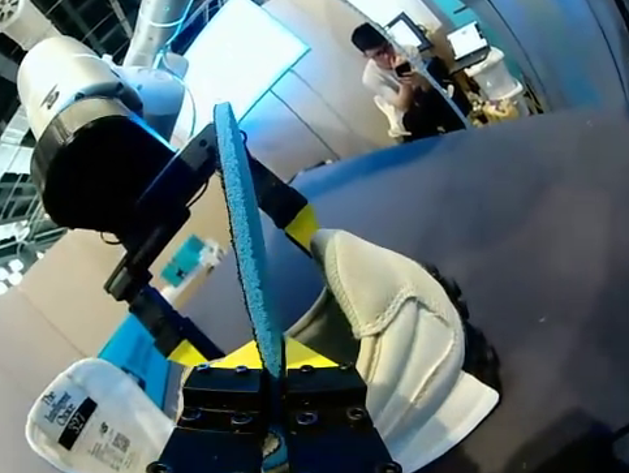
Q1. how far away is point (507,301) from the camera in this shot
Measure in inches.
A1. 5.7 inches

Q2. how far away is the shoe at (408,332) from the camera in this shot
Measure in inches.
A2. 4.0 inches

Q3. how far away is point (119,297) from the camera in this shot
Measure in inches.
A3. 5.5 inches

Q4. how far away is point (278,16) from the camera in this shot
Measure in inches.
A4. 69.3 inches

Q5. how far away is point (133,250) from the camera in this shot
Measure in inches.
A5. 5.8 inches

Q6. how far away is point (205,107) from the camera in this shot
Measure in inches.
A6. 67.0 inches

